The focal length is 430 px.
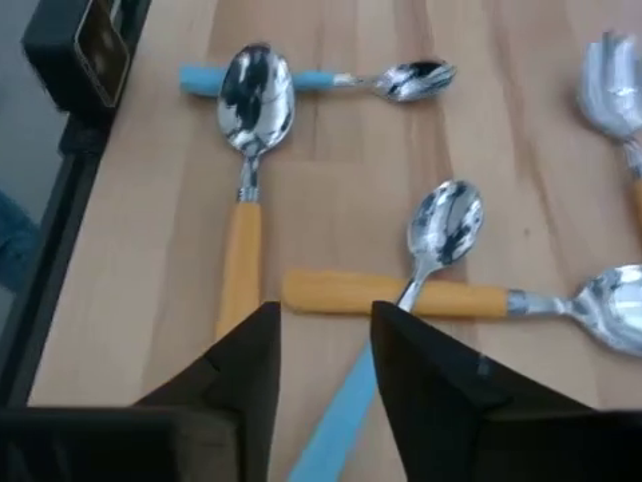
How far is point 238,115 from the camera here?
0.223 metres

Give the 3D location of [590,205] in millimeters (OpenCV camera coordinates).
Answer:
(137, -18, 231)

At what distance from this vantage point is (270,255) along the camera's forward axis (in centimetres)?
20.4

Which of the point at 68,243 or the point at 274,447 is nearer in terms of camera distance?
the point at 274,447

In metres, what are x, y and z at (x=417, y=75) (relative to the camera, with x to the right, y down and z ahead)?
(0.055, -0.094, 0.250)

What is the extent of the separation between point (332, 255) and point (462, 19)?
195mm

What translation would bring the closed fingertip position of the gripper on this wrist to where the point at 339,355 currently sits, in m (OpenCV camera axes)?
(0.006, 0.030, 0.075)

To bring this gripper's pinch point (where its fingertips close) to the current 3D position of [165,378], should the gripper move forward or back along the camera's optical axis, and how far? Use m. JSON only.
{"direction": "forward", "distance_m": 0.065}

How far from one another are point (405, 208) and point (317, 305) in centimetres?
7.0

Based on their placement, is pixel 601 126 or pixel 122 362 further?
pixel 601 126

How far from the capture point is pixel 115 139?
0.226 meters

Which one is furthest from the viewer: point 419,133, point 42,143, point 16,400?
point 42,143

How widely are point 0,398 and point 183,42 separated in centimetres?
21.8

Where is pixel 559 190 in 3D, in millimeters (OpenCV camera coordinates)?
(123, -26, 233)

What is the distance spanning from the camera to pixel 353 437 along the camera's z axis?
0.554 feet

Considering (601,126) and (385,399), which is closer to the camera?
(385,399)

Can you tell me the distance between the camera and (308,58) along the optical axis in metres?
0.265

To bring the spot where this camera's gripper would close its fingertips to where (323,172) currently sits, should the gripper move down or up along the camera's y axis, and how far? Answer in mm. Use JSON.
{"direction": "up", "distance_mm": 54}

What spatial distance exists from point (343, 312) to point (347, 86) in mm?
138

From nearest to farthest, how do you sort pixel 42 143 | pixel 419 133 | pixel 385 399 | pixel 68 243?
1. pixel 385 399
2. pixel 68 243
3. pixel 419 133
4. pixel 42 143

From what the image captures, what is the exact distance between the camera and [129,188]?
213 mm

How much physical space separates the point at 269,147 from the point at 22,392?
0.158 m

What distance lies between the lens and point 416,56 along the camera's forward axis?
271 millimetres

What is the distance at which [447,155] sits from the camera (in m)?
0.238

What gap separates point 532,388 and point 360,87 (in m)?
0.221

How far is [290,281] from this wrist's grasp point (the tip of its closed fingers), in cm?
8.4

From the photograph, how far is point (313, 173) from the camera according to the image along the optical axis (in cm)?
22.6
